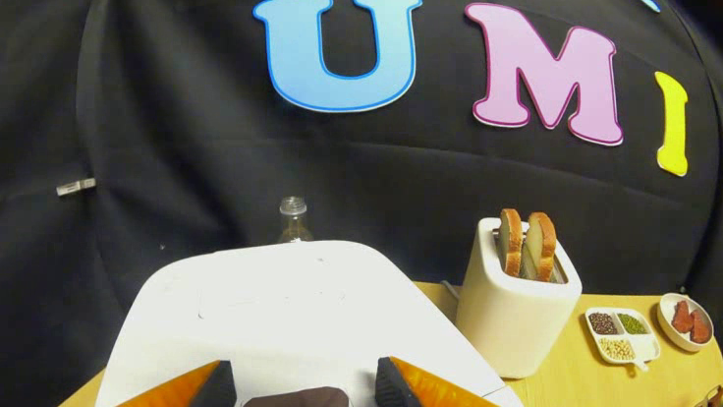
depth reading for the closed white rice cooker at (300, 312) (centimeters): 19
pixel (290, 224) camera distance (centimeters): 36
pixel (433, 174) distance to camera (centimeters): 51
